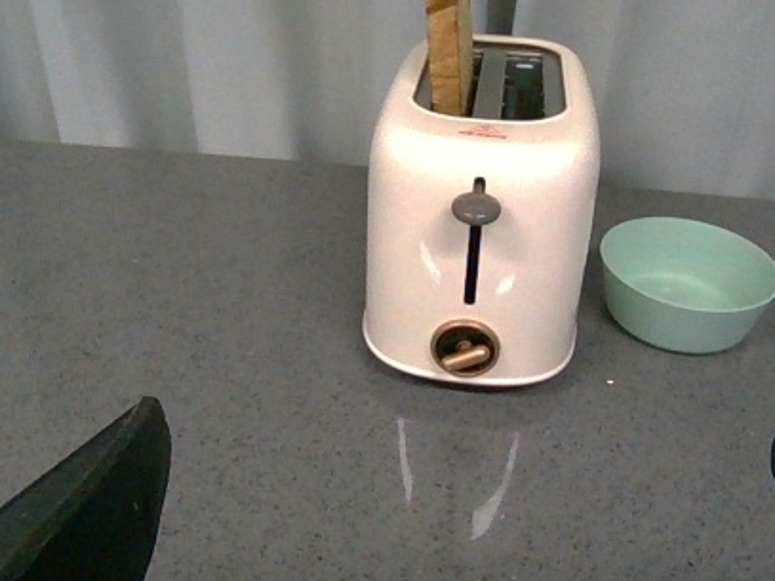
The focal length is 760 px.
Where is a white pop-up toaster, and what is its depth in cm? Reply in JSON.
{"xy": [480, 197], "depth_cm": 36.8}
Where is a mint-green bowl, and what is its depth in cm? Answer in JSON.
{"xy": [692, 286], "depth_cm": 56.6}
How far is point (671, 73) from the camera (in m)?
0.669
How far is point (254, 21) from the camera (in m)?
0.681
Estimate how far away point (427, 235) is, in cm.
39.9
